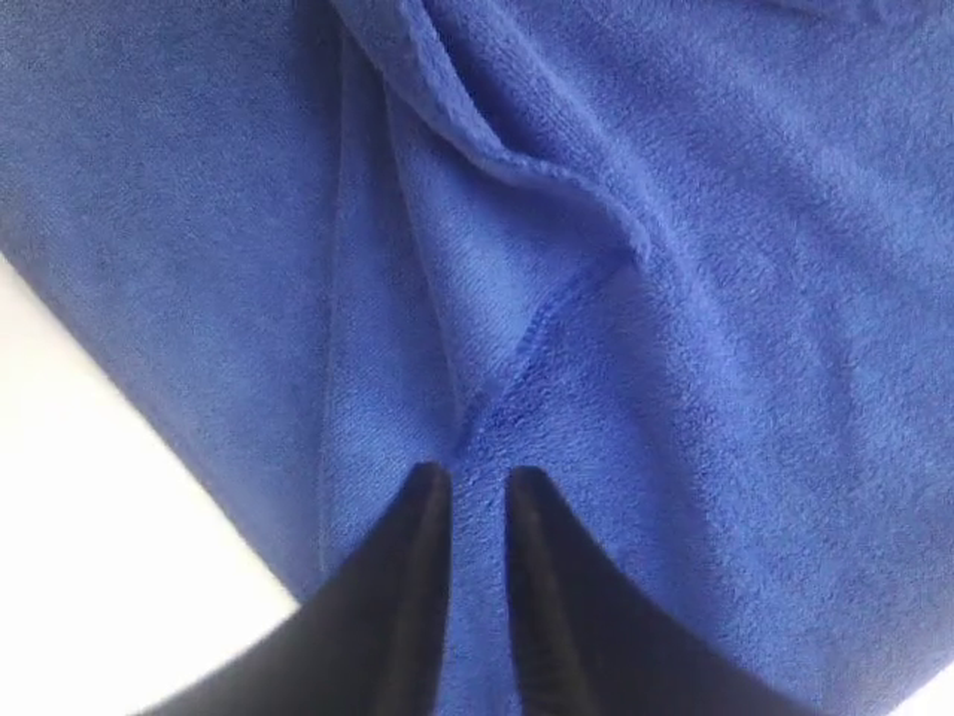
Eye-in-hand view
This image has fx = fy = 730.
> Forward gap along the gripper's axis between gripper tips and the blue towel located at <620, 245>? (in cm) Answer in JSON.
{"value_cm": 9.1}
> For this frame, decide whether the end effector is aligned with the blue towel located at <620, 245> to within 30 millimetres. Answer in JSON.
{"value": false}
